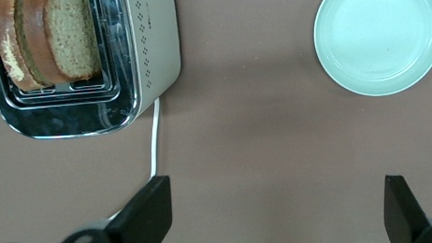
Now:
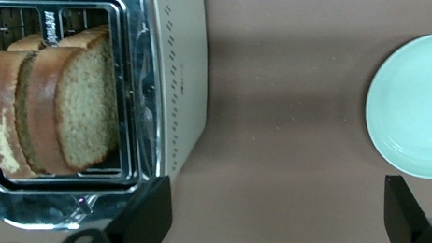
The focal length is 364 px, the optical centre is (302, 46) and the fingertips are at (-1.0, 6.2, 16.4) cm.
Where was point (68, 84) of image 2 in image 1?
[53, 9]
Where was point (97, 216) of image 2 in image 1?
[90, 122]
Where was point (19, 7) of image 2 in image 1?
out of view
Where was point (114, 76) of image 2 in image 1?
[90, 8]
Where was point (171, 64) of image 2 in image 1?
[136, 0]
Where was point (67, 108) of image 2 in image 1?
[54, 28]
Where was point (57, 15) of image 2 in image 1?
out of view
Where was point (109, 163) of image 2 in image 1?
[95, 81]
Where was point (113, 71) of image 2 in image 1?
[89, 4]
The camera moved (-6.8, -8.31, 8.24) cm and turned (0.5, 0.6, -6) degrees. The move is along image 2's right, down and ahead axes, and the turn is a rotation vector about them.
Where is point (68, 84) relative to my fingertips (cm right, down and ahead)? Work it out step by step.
Match in image 1: (53, 9)
Lens distortion: small
Corrected for the turn = (53, 9) rotated by (-0.5, -0.6, 6) degrees = (53, -14)
Shift in y = -14 − 84 = -98 px
Pixels from centre = -14 − 46 = -60 px
Depth = (focal length × move down − pixels from centre × move ahead) ÷ shift = (364 × (-8.31) − (-60) × 8.24) ÷ (-98) = (-3024.84 − (-494.4)) ÷ (-98) = -2530.44 ÷ (-98) = 25.8 cm
Right of the camera ≈ -16.8 cm
Down from the camera ≈ 2.8 cm
Offset = (right, down, depth) − fingertips = (-16.8, 2.8, 25.8) − (-1.0, 6.2, 16.4) = (-15.8, -3.4, 9.4) cm
Between the fingers? no
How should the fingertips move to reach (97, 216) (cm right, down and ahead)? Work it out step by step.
Match in image 1: (90, 122)
Lens distortion: small
Corrected for the turn = (90, 122) rotated by (-0.5, -0.6, 6) degrees = (77, 103)
Shift in y = 103 − 216 = -113 px
Pixels from centre = 103 − 46 = 57 px
Depth = (focal length × move down − pixels from centre × move ahead) ÷ shift = (364 × (-8.31) − 57 × 8.24) ÷ (-113) = (-3024.84 − 469.68) ÷ (-113) = -3494.52 ÷ (-113) = 30.9 cm
Right of the camera ≈ -17.6 cm
Down from the camera ≈ 14.7 cm
Offset = (right, down, depth) − fingertips = (-17.6, 14.7, 30.9) − (-1.0, 6.2, 16.4) = (-16.6, 8.5, 14.5) cm
Between the fingers? no
